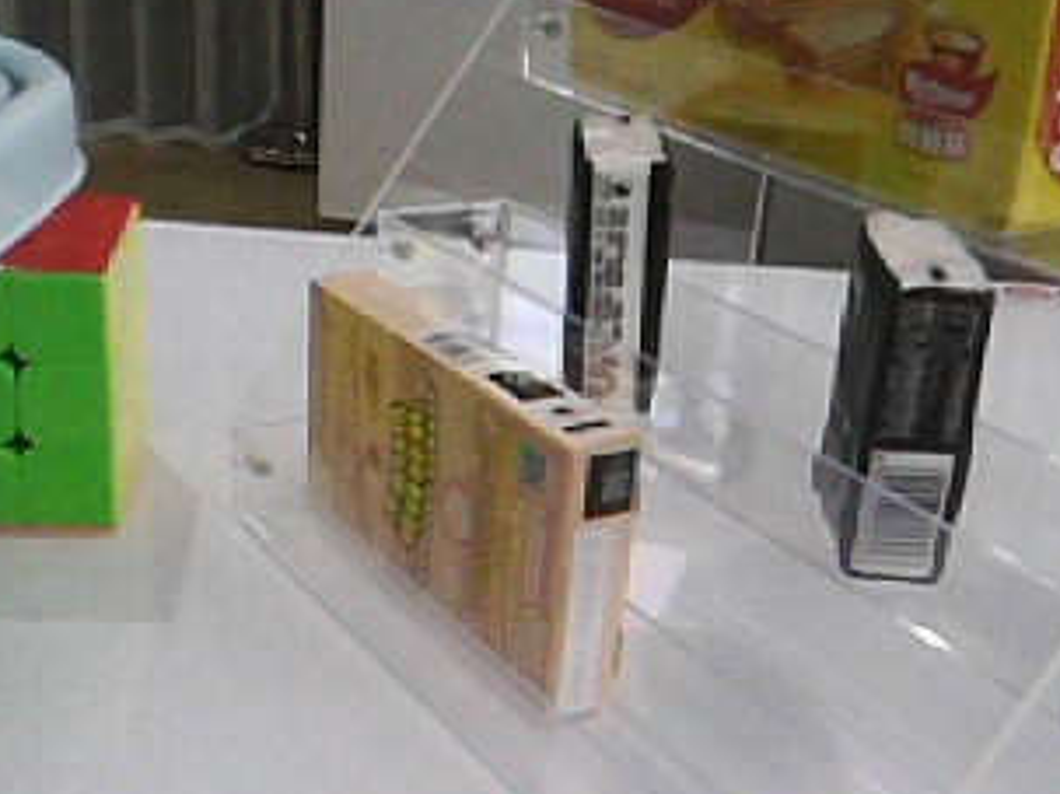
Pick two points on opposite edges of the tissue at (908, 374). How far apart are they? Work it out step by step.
True size: about 8.4 cm
Edge pixels: (872, 578), (936, 223)
Apparent size = sqrt((936 - 872)^2 + (578 - 223)^2) = 361 px
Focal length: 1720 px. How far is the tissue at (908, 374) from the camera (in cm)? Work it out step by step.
Distance from the camera = focal length * true size / apparent size = 1720 * 8.4 / 361 = 40.0 cm
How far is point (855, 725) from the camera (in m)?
0.49
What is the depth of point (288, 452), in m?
0.60
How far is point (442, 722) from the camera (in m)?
0.48
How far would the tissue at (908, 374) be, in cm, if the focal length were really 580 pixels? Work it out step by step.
Distance from the camera = focal length * true size / apparent size = 580 * 8.4 / 361 = 13.5 cm
